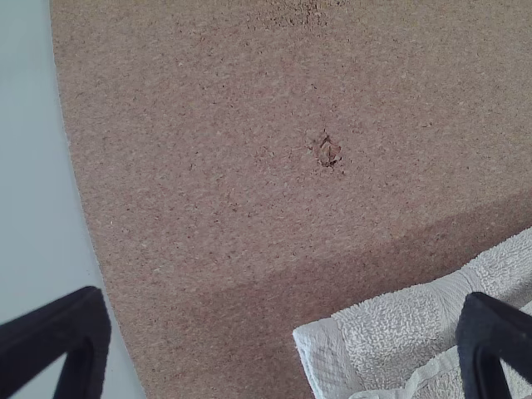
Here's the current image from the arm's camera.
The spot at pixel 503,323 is 14 cm above the table.
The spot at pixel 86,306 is 13 cm above the table.
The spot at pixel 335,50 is 0 cm above the table.
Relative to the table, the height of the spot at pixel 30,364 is 15 cm.
